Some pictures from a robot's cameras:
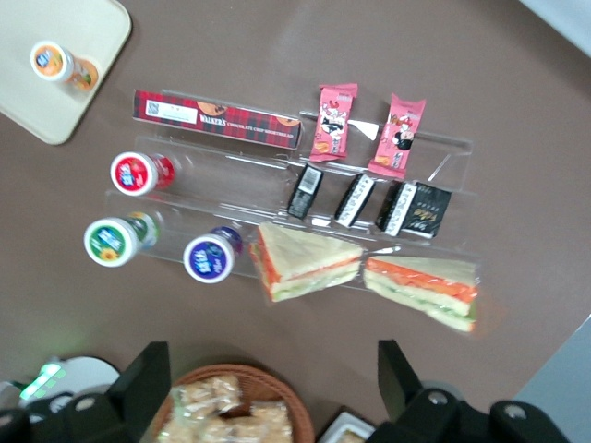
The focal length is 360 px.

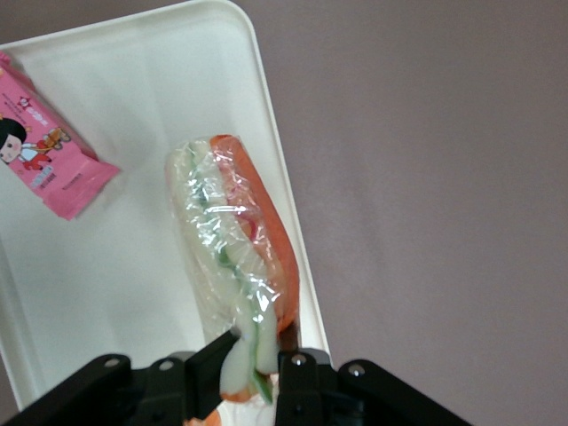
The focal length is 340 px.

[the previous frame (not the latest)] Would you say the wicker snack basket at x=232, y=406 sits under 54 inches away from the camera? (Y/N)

Y

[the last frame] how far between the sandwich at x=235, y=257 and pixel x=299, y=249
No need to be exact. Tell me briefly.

Roughly 6 inches in a straight line.

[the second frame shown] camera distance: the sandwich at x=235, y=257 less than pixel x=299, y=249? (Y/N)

Y

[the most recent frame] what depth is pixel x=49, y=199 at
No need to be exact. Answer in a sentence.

It's about 10 inches away.

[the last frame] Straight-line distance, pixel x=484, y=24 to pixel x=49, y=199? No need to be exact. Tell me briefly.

About 15 inches.

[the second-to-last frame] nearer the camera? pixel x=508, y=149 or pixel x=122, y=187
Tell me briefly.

Pixel x=122, y=187, I think.

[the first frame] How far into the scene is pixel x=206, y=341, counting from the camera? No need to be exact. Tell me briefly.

Close to 26 inches.

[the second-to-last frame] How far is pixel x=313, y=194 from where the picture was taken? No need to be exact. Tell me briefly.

Approximately 19 inches.

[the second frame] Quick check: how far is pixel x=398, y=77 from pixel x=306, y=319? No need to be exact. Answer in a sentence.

The distance is about 9 inches.

